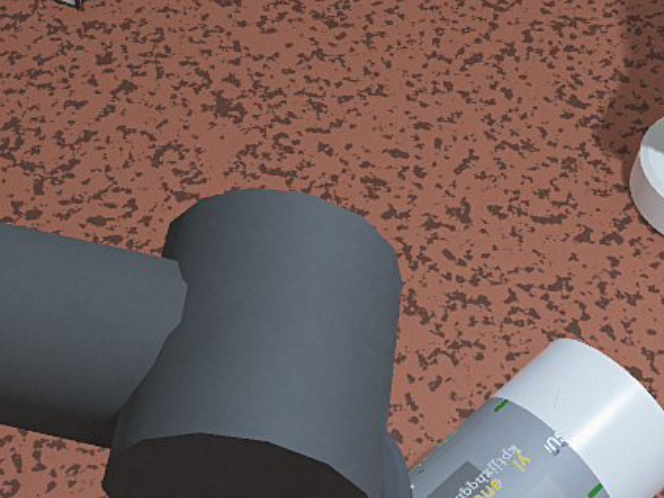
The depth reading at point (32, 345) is 0.277 m.
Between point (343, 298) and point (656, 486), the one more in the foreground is point (343, 298).
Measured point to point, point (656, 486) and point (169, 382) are 0.302 m apart.
